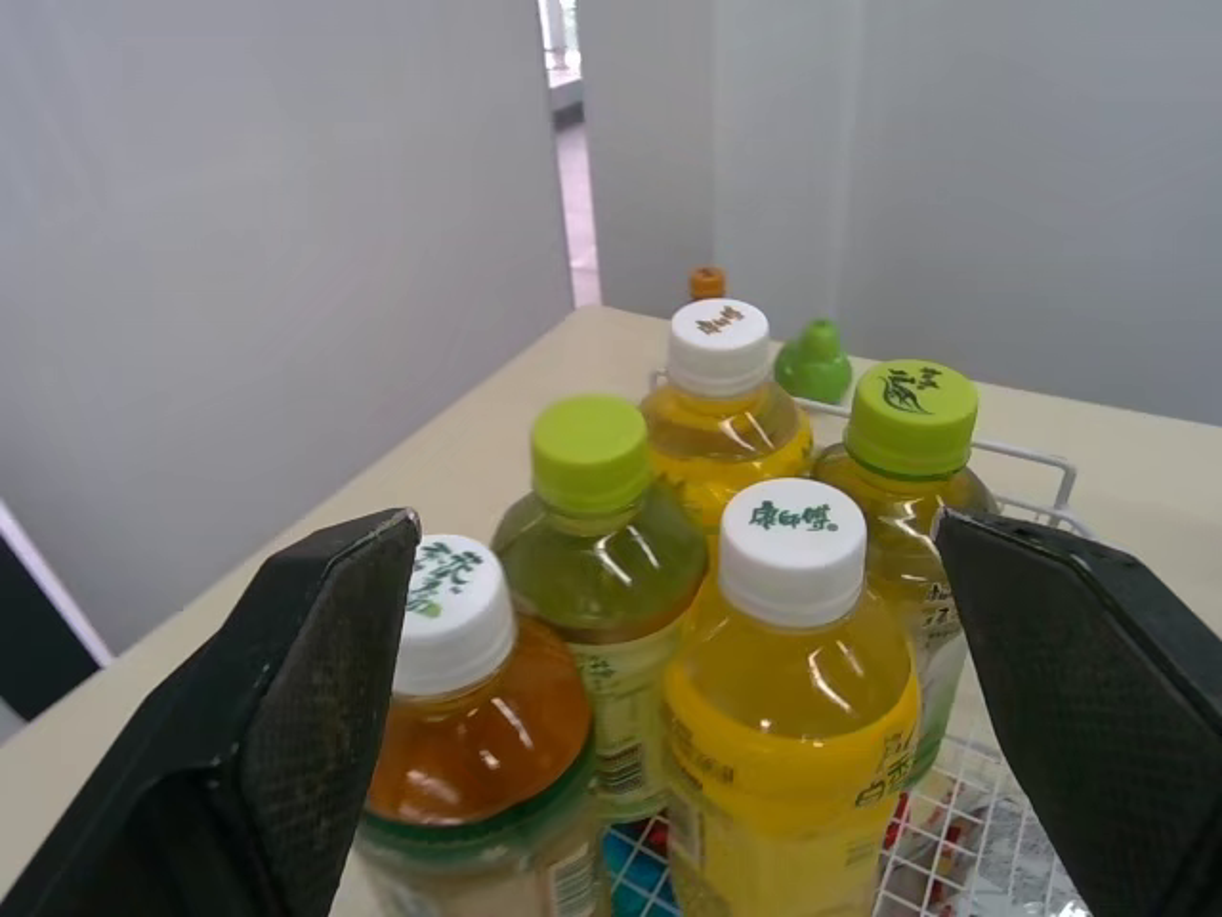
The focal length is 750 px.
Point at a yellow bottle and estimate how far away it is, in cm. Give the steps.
Position in the image: (795, 696)
Endpoints: (665, 698), (917, 698)
Apparent size = 917 - 665 = 252 px
Real size ~ 5.6 cm
Distance from the camera = focal length * real size / apparent size = 750 * 5.6 / 252 = 16.7 cm
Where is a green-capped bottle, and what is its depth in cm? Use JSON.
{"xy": [902, 457], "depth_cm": 18.5}
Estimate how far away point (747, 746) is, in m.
0.156
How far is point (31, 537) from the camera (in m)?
0.583
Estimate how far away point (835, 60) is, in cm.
85.2
